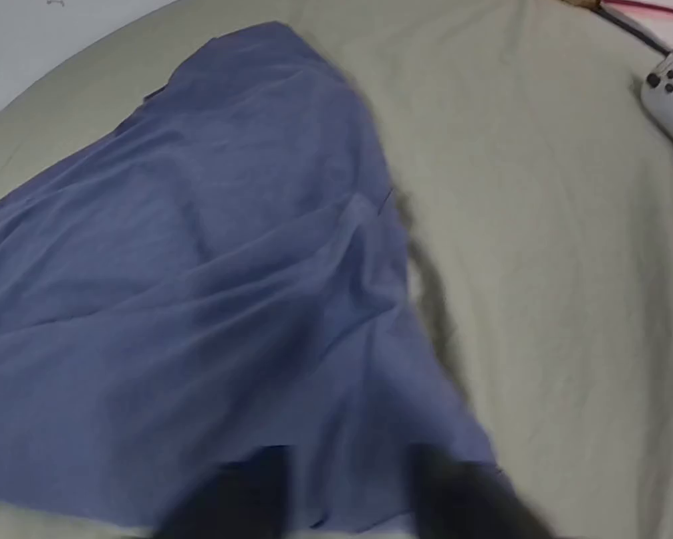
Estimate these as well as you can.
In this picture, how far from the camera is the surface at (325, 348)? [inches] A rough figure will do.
7 inches.

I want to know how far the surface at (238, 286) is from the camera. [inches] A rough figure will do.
8 inches.

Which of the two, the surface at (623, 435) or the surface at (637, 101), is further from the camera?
The surface at (637, 101).

